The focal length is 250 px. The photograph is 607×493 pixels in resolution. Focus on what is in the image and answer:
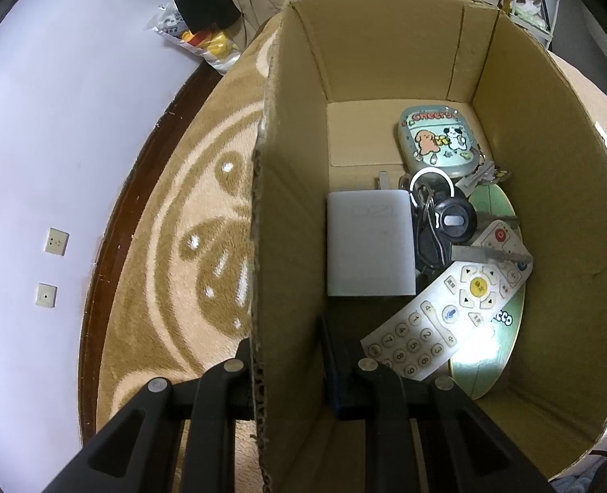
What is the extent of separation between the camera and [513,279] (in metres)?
0.102

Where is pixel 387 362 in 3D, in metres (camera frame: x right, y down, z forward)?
(0.046, 0.062, 0.120)

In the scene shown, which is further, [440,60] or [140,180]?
[140,180]

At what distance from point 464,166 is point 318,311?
0.400 ft

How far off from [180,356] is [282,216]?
7.23 inches

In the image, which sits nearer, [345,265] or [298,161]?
[298,161]

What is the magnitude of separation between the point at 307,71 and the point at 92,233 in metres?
0.980

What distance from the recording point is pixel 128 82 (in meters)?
0.600

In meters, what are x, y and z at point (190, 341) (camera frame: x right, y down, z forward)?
(-0.097, 0.082, 0.189)

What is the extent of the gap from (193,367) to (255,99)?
273 mm

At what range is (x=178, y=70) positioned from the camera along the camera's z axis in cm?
76.6

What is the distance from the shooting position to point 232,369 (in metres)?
0.072

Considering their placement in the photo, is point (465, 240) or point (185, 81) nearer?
point (465, 240)

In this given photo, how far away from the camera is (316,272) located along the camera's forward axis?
0.389ft

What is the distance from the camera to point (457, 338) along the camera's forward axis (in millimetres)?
108

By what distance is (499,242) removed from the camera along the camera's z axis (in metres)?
0.111

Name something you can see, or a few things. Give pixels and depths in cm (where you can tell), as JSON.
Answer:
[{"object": "cardboard box", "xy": [383, 40]}, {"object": "remote control", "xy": [444, 317], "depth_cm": 11.5}]

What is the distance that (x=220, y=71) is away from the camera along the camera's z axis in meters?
0.846
